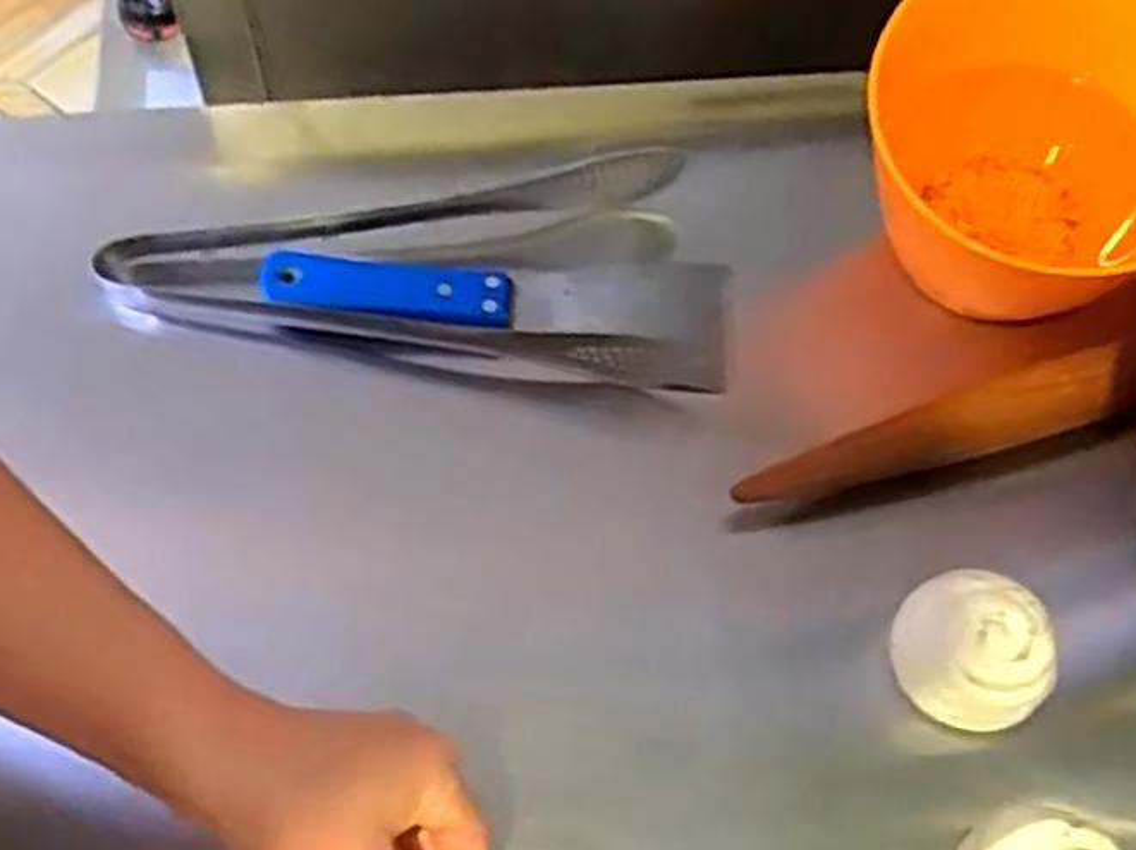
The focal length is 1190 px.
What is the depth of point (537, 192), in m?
0.561
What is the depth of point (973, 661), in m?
0.457
